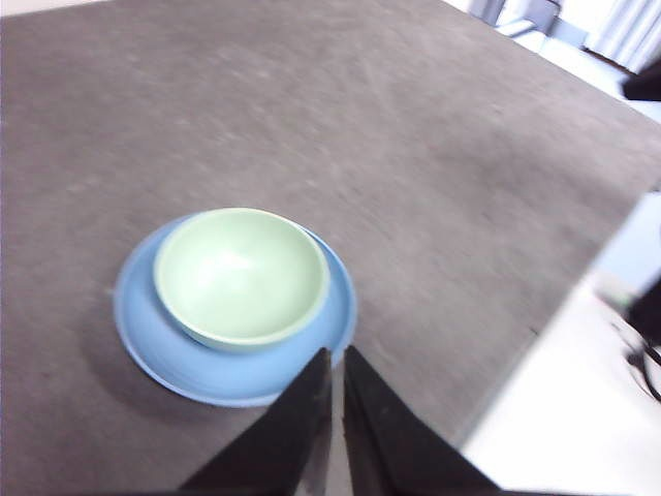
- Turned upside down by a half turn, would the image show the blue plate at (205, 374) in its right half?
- Yes
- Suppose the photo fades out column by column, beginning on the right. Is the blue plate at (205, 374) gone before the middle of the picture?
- No
